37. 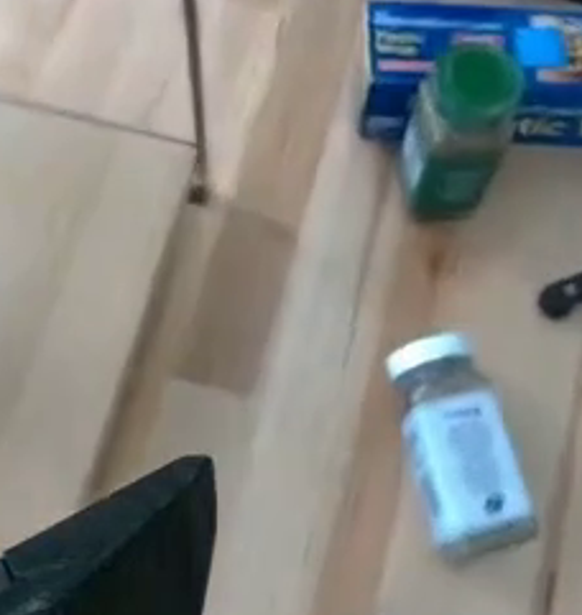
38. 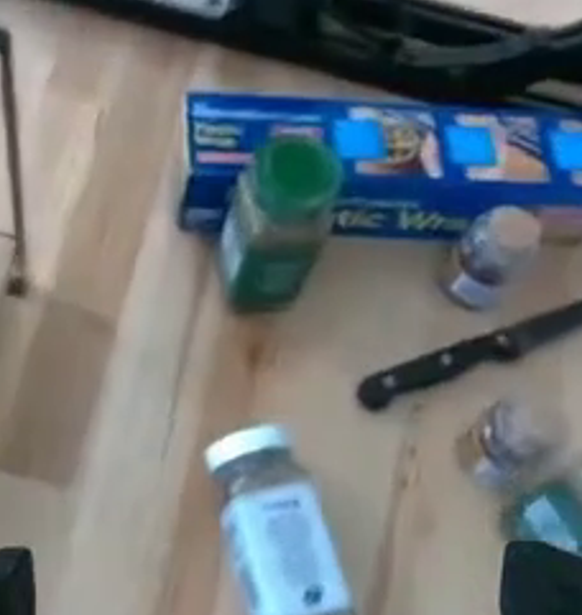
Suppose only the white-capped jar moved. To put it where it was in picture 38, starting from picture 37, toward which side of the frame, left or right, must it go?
left
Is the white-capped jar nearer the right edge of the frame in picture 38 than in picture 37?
no
